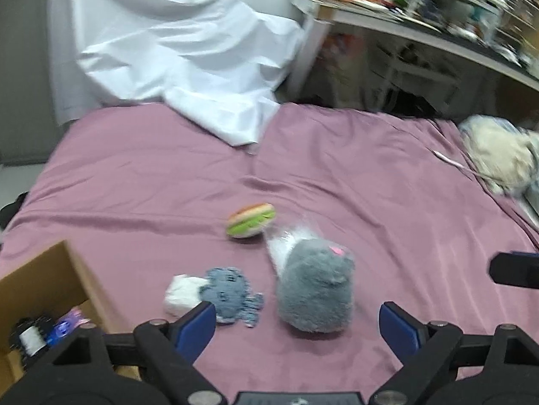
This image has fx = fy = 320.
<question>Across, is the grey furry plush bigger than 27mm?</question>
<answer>Yes.</answer>
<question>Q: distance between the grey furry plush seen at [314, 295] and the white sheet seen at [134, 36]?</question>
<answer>721mm.</answer>
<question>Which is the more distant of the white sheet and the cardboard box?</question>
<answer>The white sheet.</answer>
